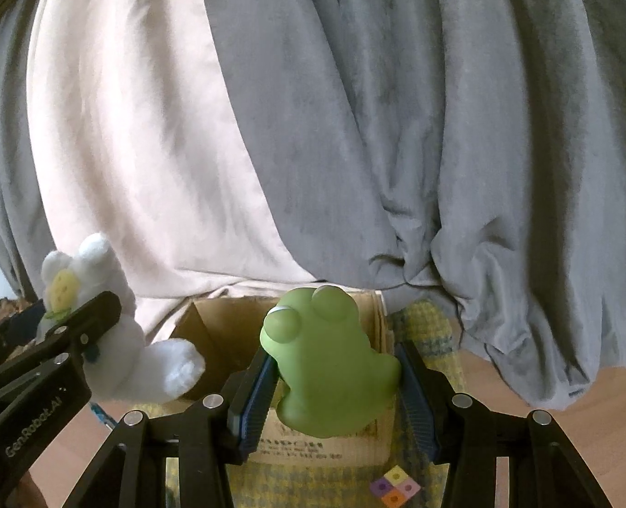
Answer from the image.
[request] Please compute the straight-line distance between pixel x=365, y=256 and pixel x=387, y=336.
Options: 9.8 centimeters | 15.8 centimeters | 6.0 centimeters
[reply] 15.8 centimeters
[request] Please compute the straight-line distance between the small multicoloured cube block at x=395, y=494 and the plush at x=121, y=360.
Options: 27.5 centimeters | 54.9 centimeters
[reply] 27.5 centimeters
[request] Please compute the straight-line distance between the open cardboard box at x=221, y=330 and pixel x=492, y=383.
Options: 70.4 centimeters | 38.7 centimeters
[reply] 38.7 centimeters
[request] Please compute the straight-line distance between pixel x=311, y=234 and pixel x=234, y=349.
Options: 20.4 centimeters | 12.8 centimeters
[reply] 20.4 centimeters
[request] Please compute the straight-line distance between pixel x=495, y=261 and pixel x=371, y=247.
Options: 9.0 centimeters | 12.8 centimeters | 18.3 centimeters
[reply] 18.3 centimeters
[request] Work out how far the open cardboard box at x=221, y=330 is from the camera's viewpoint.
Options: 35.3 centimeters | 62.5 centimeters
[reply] 35.3 centimeters
